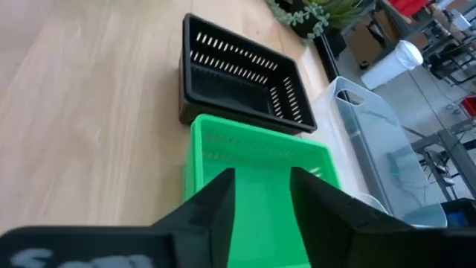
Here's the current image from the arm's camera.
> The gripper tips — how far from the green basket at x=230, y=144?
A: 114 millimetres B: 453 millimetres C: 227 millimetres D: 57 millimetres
A
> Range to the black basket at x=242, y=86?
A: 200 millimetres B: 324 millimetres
B
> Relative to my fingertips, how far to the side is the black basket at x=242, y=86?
7 millimetres to the left
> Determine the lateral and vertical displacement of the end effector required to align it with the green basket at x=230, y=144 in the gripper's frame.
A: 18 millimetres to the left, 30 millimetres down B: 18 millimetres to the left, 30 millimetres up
A
